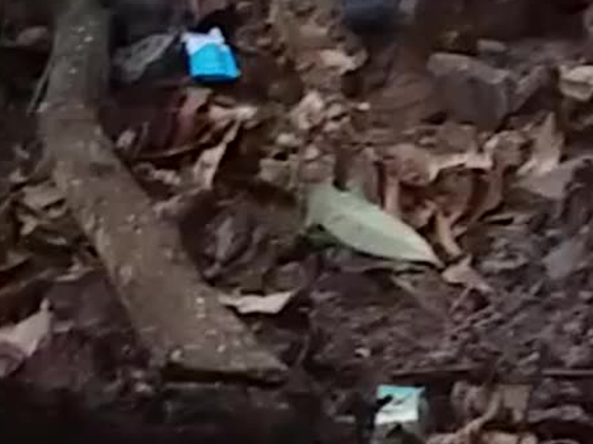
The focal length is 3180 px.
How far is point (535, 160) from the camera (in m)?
3.07
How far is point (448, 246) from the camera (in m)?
3.02
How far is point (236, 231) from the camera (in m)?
3.06
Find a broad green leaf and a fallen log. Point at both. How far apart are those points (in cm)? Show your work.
Broad green leaf: at (365, 227), depth ≈ 302.7 cm
Fallen log: at (131, 218), depth ≈ 301.3 cm
Gap in the image plane ≈ 22.4 cm
Depth gap = 302.7 - 301.3 = 1.4 cm
Distance = √(gap in the image plane² + depth gap²) = √(22.4² + 1.4²) = 22.4 cm
